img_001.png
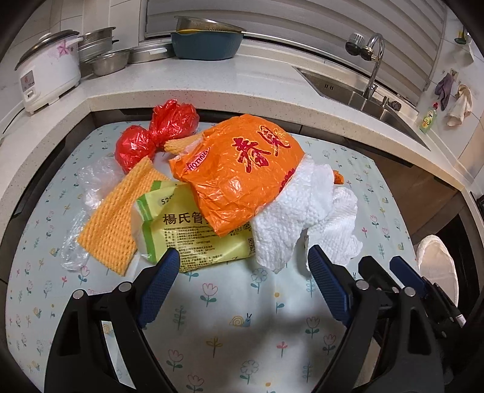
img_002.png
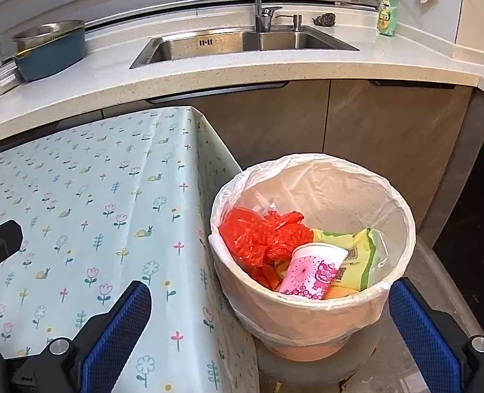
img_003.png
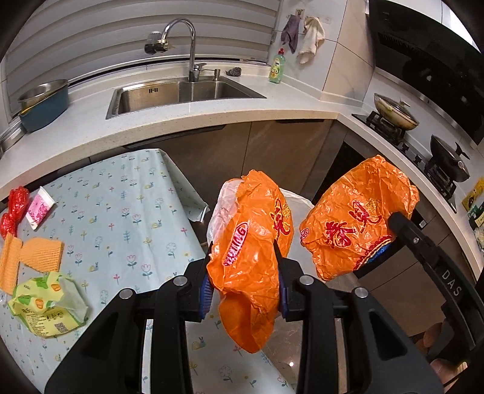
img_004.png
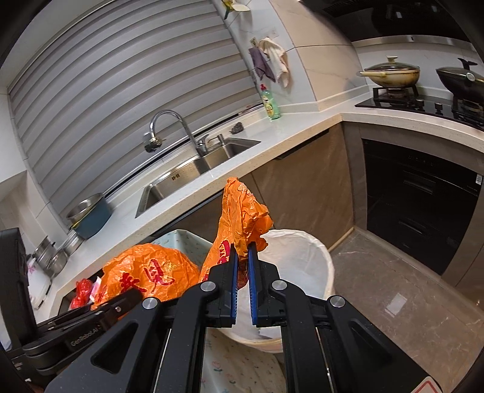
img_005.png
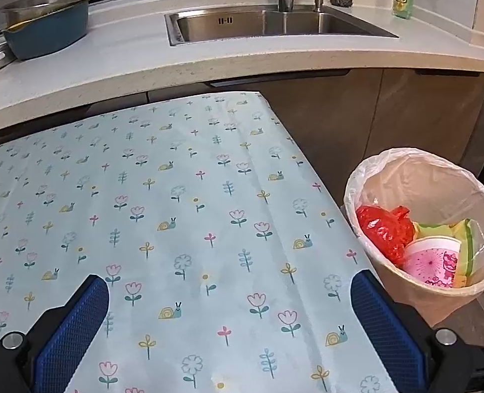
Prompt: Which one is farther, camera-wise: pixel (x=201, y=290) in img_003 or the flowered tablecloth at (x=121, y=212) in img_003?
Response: the flowered tablecloth at (x=121, y=212) in img_003

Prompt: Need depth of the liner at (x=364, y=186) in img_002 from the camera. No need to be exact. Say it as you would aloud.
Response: forty-one centimetres

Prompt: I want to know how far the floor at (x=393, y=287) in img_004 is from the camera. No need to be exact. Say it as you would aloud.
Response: sixty-eight centimetres

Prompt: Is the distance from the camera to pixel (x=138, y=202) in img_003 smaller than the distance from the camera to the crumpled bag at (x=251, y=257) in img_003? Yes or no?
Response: no

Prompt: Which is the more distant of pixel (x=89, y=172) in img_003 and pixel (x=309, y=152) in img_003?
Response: pixel (x=309, y=152) in img_003

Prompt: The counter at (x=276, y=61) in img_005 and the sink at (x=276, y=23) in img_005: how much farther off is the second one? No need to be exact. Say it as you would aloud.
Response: thirty-eight centimetres

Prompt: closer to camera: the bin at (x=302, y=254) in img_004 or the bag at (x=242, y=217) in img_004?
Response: the bag

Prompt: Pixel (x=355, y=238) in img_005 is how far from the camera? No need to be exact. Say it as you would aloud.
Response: twenty-nine centimetres

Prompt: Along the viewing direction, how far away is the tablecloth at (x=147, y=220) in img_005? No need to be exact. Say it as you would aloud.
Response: thirty-one centimetres

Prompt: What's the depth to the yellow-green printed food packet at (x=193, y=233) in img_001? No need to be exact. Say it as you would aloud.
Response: seventeen centimetres

